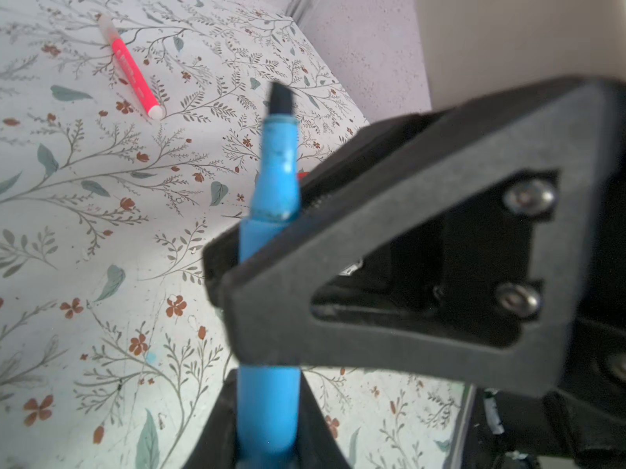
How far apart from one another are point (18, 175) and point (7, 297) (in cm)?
8.9

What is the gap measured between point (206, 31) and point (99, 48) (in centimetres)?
18.4

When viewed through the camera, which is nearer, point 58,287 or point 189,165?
point 58,287

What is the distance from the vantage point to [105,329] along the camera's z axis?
0.16 metres

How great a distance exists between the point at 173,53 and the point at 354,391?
1.436 ft

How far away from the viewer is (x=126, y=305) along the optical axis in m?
0.17

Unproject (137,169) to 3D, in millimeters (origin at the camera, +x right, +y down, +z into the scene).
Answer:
(-166, -58, 223)

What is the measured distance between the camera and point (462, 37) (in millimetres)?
90

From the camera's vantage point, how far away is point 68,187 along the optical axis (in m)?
0.18

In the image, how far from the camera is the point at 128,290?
0.588 feet

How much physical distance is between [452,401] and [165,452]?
34.1cm

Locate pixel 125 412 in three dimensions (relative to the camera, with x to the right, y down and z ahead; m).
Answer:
(-0.120, 0.107, 0.152)

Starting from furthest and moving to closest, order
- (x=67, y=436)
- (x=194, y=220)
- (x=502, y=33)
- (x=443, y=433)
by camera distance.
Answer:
(x=443, y=433), (x=194, y=220), (x=67, y=436), (x=502, y=33)

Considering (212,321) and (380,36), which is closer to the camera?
(212,321)

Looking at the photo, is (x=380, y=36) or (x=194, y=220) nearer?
(x=194, y=220)

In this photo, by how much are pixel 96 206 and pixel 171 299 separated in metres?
0.09

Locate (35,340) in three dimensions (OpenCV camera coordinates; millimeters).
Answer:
(-171, 62, 136)

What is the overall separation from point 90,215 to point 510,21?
25.4 cm

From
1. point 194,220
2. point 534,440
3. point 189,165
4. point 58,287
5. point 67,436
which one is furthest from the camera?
point 534,440

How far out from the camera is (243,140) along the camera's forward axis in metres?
0.33

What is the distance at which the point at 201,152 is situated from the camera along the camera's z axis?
0.919 feet

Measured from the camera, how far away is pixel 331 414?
247 millimetres

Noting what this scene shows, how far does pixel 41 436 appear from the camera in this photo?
0.405 feet
